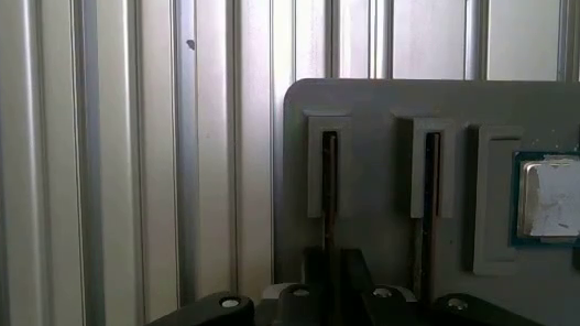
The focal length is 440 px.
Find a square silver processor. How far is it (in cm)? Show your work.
Location: (560, 193)
Edge pixels: (557, 242), (563, 157)
Span in the image = sqrt((563 - 557)^2 + (242 - 157)^2) = 85 px
Real span ≈ 3.3 cm
Depth = focal length * real span / span in the image = 440 * 3.3 / 85 = 17.1 cm
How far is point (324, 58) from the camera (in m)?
0.176
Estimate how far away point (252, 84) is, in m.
0.177
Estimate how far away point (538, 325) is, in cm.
9.8
